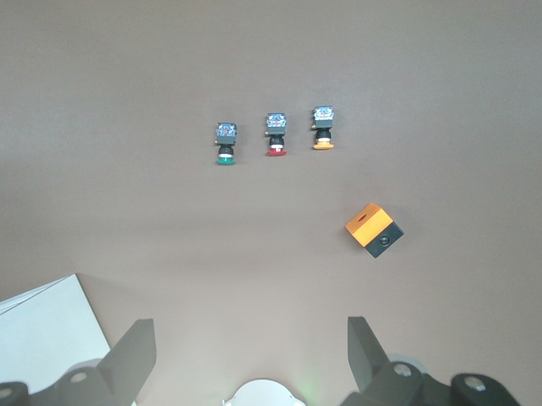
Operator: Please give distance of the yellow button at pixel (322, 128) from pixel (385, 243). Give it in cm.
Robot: About 25 cm
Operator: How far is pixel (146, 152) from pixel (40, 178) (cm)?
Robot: About 23 cm
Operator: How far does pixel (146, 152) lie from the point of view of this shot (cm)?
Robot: About 66 cm
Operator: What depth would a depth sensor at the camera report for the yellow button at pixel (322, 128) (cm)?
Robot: About 63 cm
